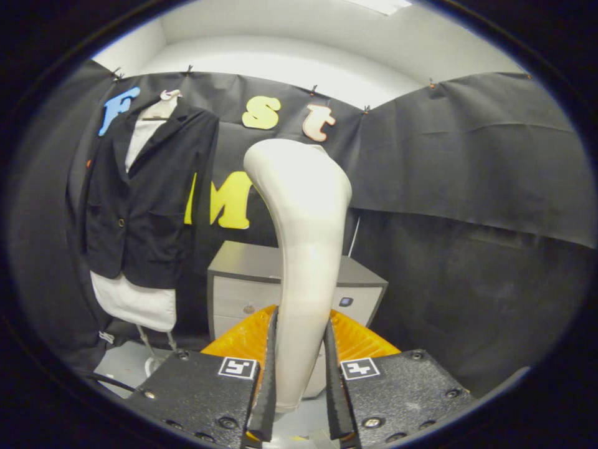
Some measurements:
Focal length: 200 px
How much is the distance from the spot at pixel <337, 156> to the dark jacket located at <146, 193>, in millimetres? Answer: 976
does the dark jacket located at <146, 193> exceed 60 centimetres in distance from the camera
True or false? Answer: False.
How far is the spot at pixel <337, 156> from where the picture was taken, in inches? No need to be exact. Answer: 42
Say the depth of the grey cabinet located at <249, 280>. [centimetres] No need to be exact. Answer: 46
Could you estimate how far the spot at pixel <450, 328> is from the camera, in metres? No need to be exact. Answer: 0.41
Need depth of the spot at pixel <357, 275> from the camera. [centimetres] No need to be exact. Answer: 58
